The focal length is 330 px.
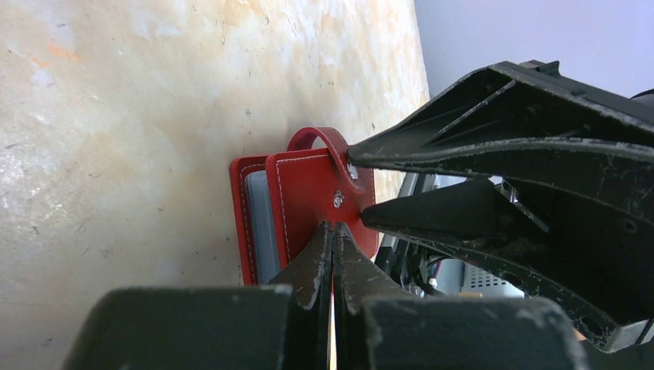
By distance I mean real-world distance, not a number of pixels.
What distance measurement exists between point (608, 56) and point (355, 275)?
58.9cm

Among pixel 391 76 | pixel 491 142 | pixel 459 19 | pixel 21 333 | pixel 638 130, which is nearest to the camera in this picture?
pixel 21 333

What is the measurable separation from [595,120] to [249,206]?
125 millimetres

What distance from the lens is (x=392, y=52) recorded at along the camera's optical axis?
35.2cm

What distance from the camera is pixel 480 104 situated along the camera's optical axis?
14.4cm

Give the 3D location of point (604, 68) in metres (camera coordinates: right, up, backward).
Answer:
(0.398, 0.170, -0.483)

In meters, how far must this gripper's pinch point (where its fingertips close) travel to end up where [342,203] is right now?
0.02

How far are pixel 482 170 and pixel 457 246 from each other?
0.151 ft

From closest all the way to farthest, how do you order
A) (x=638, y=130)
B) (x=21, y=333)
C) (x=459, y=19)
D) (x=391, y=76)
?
(x=21, y=333), (x=638, y=130), (x=391, y=76), (x=459, y=19)

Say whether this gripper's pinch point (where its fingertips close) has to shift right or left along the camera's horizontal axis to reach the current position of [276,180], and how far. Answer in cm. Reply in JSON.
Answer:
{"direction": "left", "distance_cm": 2.0}

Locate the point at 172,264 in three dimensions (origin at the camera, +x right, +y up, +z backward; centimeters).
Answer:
(-5.1, -2.5, -10.5)

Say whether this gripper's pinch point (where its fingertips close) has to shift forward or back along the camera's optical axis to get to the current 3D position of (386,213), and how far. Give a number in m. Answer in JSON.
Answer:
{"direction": "forward", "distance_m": 0.031}

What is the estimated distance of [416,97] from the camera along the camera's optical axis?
44.4cm

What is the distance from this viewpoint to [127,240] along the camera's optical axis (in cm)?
9.3

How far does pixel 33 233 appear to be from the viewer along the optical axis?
0.07 metres

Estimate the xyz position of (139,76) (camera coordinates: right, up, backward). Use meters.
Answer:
(-0.058, 0.032, -0.099)

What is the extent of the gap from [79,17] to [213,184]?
61 mm

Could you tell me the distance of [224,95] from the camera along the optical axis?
0.426 ft

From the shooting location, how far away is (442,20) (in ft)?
1.72

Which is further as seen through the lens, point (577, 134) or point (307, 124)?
point (307, 124)

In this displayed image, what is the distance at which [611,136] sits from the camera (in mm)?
105

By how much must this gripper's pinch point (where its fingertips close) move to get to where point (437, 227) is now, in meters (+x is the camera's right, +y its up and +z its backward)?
(0.052, -0.002, -0.017)

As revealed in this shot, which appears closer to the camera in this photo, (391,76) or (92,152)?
(92,152)

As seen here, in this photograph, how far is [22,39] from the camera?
0.07m

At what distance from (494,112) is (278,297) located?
0.14m
